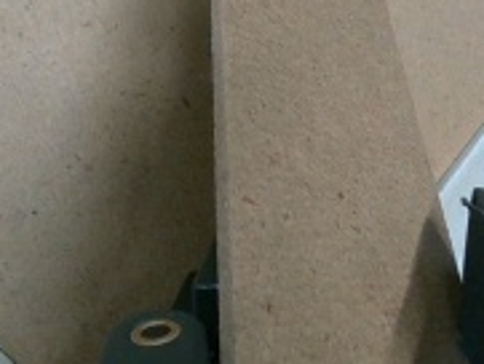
**What is the true 3D distance from the point at <311, 84> to the stand at pixel <333, 247> in millimeters? A rough figure will do.**
35 mm

**Which object has the greater depth, the stand at pixel <333, 247> or the point at <103, 119>?**
The point at <103, 119>

**What's the camera depth reading for the point at <156, 103> in millimeters? A rough figure will do.**
162 mm

**Checking: how far is the point at <311, 84> from my camera right now in millimeters? A rough figure will do.**
109 mm

**Range to the point at <38, 25> in millimeters? A rough figure will do.**
155 mm

**Figure out whether the point at <367, 359> or the point at <271, 63> is nearer the camera.**
The point at <367, 359>

**Between the point at <38, 25> and the point at <103, 119>, how far is it in millimeters? A rough figure will do.**
27 mm

**If I'm looking through this camera, how far away is the point at <340, 253> in millimeters? A rough figure will do.**
90 mm

